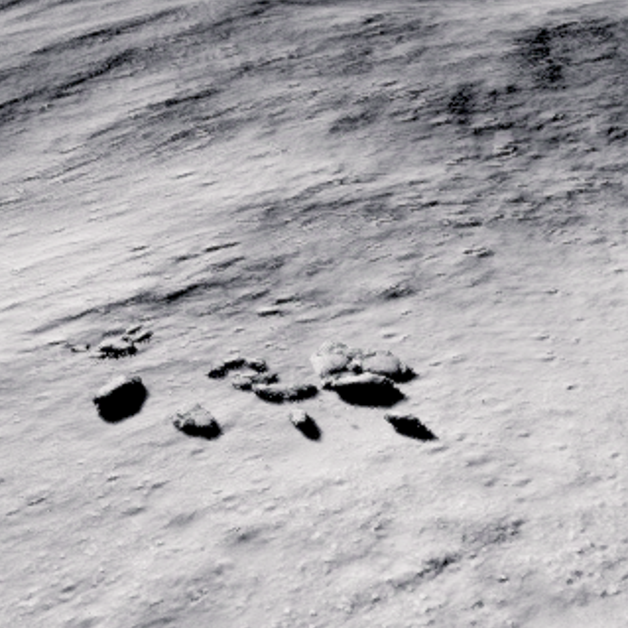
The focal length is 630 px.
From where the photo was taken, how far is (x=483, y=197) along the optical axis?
1107 inches

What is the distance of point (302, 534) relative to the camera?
10.9m

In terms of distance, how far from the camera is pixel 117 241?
2657cm

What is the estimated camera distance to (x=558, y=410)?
1423 centimetres

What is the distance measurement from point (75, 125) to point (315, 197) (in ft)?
103

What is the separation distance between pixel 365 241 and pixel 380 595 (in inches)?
627

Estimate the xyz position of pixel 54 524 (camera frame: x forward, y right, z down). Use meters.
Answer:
(11.24, -4.53, 3.51)

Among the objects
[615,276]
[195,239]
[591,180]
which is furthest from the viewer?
[591,180]

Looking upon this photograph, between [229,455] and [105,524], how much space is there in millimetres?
2691

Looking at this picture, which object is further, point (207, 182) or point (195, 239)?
point (207, 182)

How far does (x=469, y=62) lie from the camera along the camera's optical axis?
1918 inches

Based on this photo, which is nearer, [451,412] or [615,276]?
[451,412]

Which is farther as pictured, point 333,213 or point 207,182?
point 207,182

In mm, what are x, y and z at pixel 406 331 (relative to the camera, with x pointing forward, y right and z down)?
(18178, 2451, 322)

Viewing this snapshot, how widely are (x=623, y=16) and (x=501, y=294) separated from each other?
48599 mm

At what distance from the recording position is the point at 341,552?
10.5 metres

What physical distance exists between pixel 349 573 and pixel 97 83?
6046 centimetres

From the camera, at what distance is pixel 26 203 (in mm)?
36325

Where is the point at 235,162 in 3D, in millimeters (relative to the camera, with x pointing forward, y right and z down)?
(36053, -4764, -9092)

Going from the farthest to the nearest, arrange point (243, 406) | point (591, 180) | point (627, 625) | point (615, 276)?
point (591, 180)
point (615, 276)
point (243, 406)
point (627, 625)

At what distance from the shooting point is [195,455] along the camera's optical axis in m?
13.0

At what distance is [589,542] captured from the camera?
10.6 metres

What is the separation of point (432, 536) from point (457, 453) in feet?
7.80
